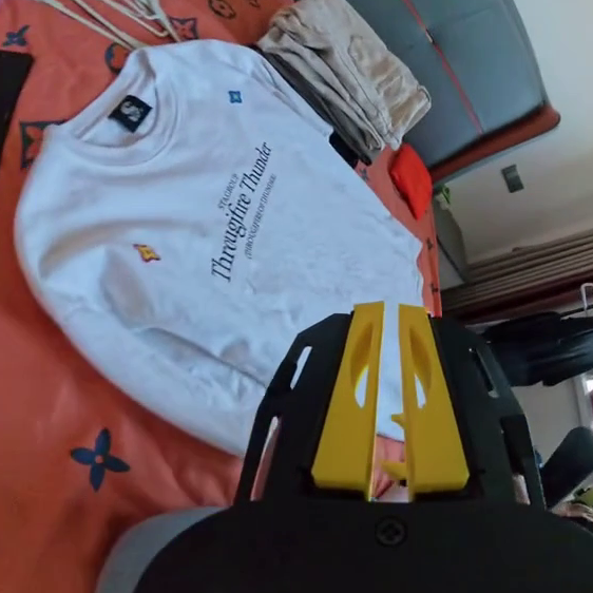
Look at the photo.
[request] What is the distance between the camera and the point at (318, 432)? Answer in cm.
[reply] 7.2 centimetres
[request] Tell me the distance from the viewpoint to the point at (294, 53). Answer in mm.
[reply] 499 millimetres
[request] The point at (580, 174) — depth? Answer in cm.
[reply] 113.8 centimetres
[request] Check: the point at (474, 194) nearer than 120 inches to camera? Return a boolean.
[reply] true
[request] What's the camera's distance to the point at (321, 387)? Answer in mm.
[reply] 84 millimetres
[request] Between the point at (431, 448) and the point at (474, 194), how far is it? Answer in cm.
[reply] 197.9 centimetres
